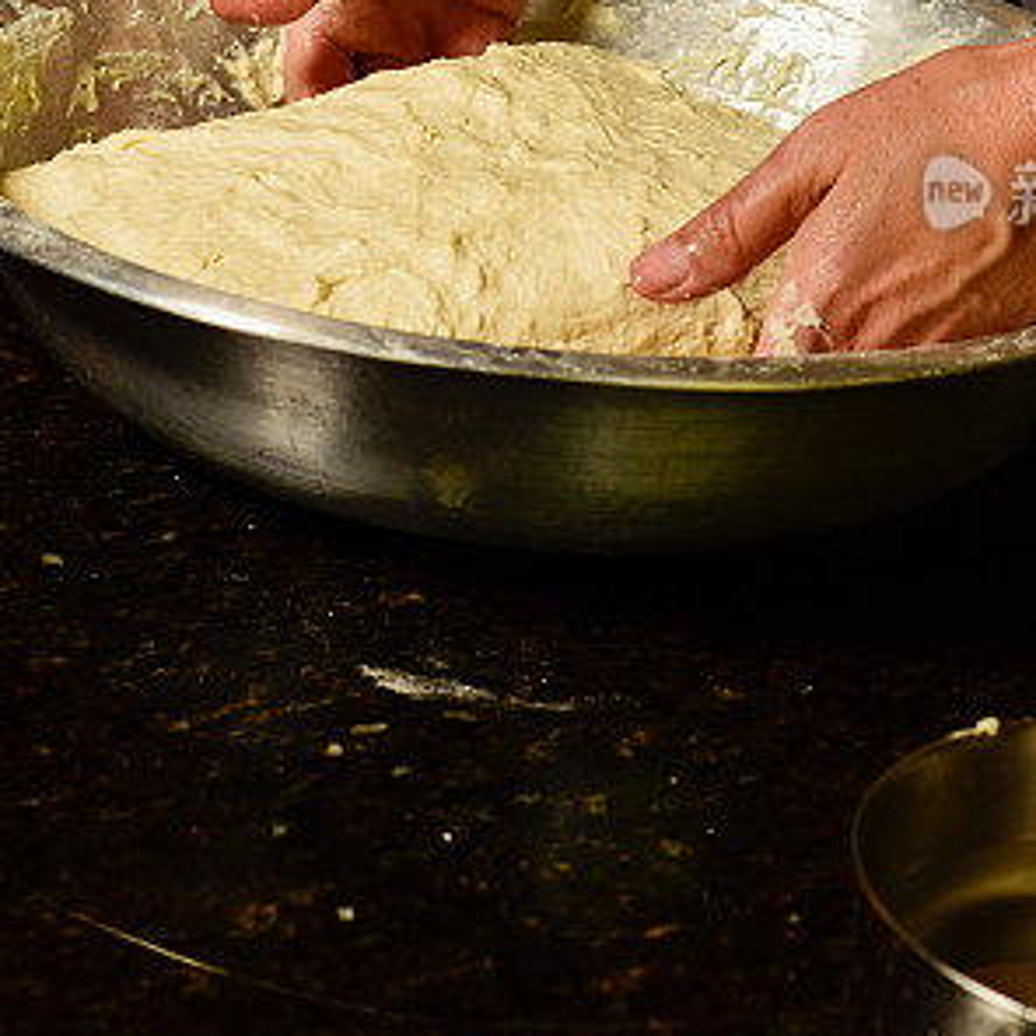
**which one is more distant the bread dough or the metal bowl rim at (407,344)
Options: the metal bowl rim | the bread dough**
the bread dough

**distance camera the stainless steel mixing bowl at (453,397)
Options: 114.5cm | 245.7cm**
114.5cm

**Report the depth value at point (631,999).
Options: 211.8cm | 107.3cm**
107.3cm

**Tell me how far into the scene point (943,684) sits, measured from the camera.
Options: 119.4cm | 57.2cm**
119.4cm

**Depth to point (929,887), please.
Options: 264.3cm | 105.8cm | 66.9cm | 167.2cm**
105.8cm

